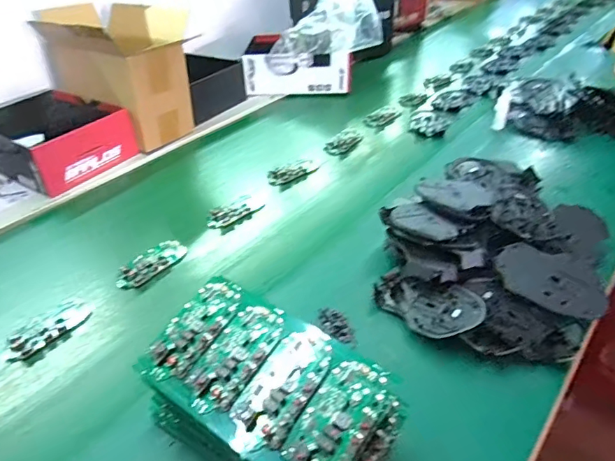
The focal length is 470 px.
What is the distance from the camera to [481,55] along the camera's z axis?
130.8 cm

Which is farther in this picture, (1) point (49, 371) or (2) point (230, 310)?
(1) point (49, 371)

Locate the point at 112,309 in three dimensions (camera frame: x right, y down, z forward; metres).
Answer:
(-0.236, 0.096, 0.553)

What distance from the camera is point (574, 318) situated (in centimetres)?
52.7

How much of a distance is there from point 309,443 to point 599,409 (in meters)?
1.164

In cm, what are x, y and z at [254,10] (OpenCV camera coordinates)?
(-15.1, -62.4, 132.8)

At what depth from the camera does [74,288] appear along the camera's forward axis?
0.580 metres

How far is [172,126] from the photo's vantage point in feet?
2.917

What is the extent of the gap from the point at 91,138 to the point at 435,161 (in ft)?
1.943

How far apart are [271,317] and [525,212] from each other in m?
0.389

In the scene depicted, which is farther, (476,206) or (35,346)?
(476,206)

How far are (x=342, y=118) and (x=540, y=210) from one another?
0.623 meters

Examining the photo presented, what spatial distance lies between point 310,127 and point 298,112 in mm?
58

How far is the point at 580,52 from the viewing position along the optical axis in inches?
52.27

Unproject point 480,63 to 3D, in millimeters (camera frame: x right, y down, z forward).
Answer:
(443, -433, 1266)

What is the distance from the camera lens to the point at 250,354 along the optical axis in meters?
0.387

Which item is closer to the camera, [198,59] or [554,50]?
[198,59]

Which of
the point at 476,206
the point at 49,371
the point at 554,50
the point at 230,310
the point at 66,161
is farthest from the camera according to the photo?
the point at 554,50

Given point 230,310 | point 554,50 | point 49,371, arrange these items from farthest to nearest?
point 554,50 > point 49,371 > point 230,310

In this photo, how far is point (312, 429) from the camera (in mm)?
344

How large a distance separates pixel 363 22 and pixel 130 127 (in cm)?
53.3

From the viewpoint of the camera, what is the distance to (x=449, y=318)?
511 millimetres

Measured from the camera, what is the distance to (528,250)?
57.1 cm
